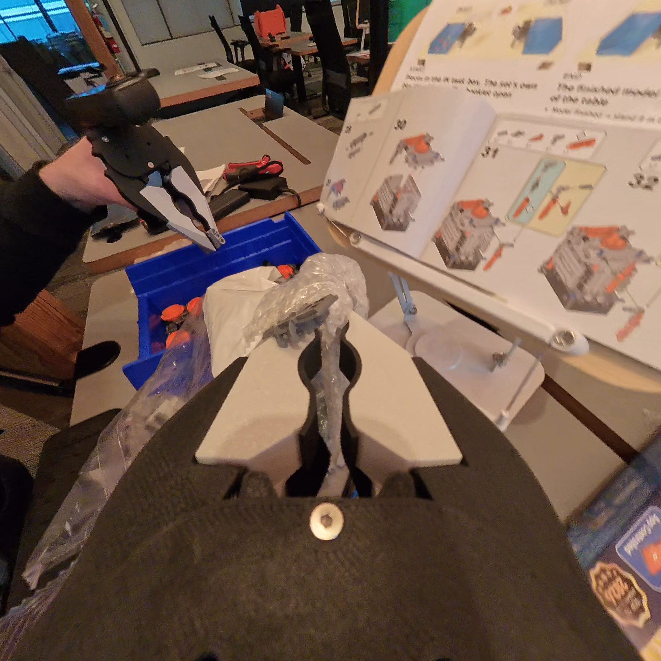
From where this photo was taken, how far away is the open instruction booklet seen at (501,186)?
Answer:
Depth: 21.6 cm.
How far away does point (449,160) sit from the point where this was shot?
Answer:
Approximately 22.8 cm.
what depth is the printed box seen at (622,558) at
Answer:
About 19.9 cm.
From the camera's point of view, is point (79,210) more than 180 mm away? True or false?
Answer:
True.
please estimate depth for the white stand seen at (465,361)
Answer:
Looks like 37.0 cm.
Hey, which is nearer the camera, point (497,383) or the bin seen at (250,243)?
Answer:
Point (497,383) is nearer the lens.
